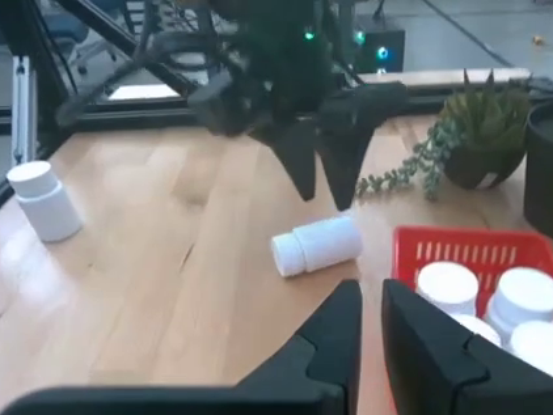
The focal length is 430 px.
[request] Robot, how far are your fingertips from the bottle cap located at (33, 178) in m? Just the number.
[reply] 0.394
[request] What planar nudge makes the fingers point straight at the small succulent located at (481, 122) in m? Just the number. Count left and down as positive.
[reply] -0.131, -0.014
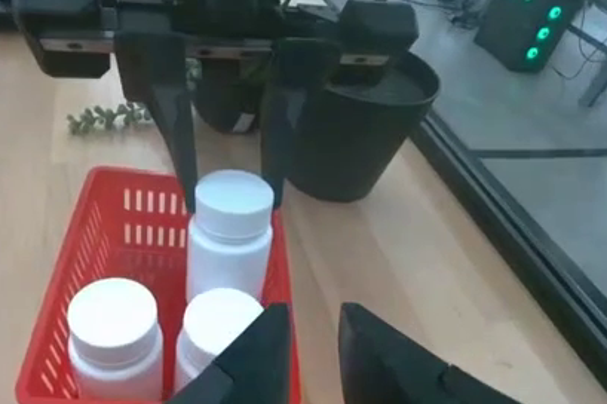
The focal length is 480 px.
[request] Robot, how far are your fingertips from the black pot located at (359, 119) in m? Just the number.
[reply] 0.249
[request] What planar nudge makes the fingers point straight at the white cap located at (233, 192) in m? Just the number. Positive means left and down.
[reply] 0.026, -0.007
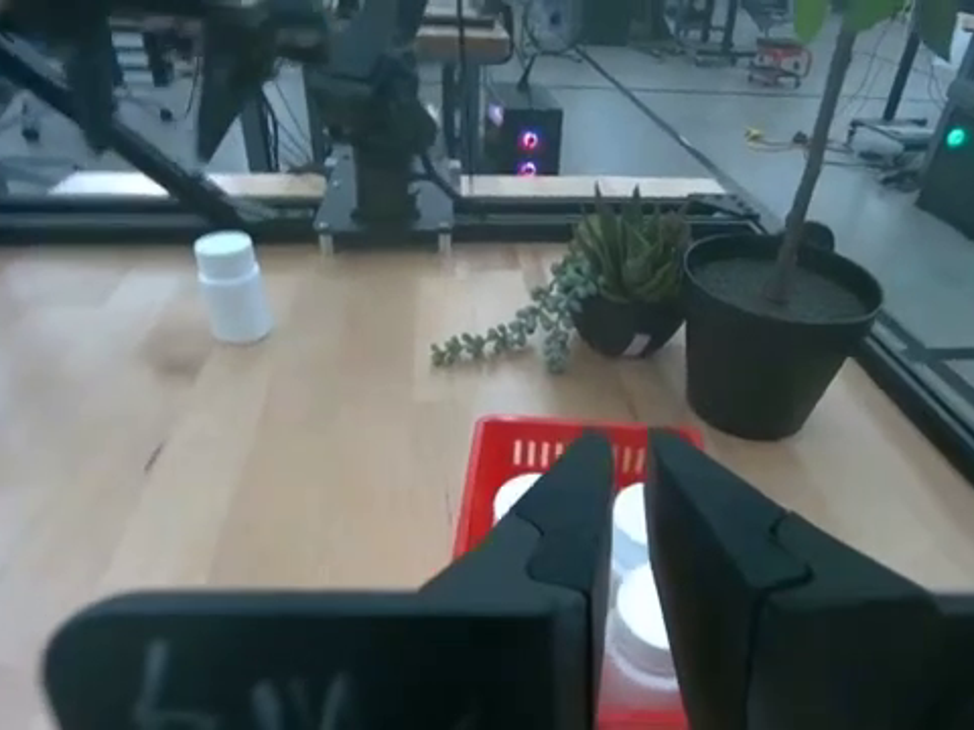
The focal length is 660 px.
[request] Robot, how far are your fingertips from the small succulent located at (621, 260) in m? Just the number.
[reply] 0.343
